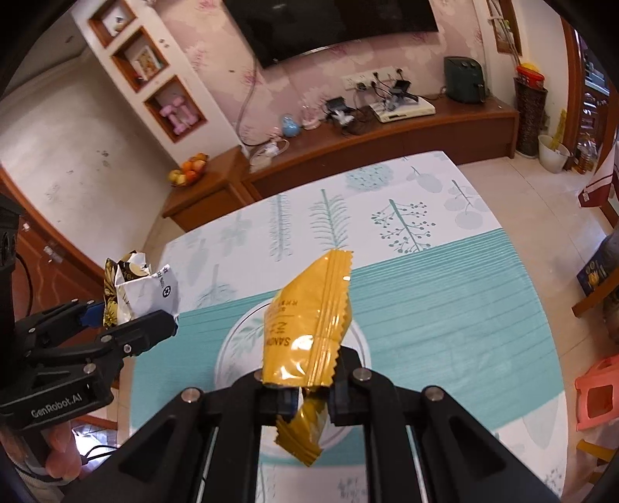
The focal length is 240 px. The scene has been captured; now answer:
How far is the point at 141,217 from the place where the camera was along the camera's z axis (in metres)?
2.003

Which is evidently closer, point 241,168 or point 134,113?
point 241,168

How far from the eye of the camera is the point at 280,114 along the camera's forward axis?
4.048 ft

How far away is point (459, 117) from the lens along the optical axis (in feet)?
2.928

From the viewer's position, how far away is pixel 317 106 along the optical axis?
1.206 m

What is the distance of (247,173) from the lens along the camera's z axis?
1207 mm

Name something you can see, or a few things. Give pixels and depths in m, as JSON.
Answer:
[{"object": "flat yellow plastic snack wrapper", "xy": [310, 321], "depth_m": 0.082}]

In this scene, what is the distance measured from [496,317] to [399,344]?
0.381 ft

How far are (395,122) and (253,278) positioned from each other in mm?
1129

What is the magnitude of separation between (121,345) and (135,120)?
3284 mm

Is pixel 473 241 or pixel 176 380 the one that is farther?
pixel 176 380

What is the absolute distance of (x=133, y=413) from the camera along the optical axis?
0.287 meters

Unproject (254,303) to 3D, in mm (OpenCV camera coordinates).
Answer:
(-78, 51, 324)

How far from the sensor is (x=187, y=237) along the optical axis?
49.9 centimetres

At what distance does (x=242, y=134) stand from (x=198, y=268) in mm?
1268

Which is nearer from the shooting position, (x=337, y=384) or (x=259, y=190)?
(x=337, y=384)

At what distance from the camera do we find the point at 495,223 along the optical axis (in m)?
0.250

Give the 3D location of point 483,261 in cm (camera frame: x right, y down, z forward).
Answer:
(21.0, -0.6, 23.3)
